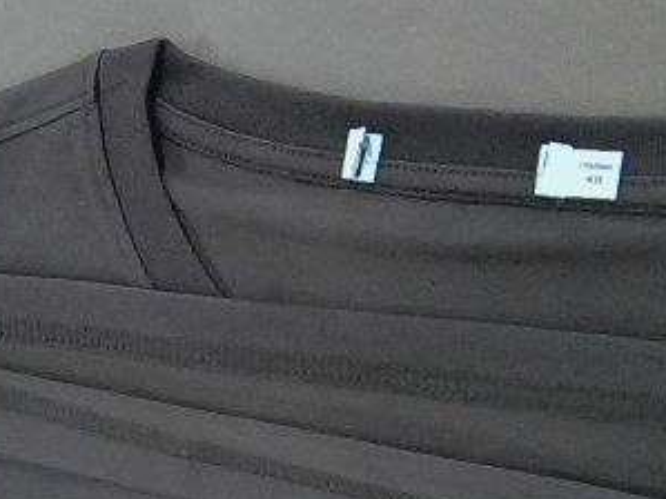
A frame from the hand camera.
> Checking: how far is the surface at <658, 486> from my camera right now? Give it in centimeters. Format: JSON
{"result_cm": 27.2}
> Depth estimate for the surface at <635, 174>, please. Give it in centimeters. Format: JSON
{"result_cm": 26.7}
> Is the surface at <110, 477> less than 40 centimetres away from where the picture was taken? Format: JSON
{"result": true}
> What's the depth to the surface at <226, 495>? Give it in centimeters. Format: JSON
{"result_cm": 29.7}
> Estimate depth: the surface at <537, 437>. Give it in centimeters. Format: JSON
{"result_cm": 27.6}
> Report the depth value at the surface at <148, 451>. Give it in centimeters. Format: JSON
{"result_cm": 30.1}
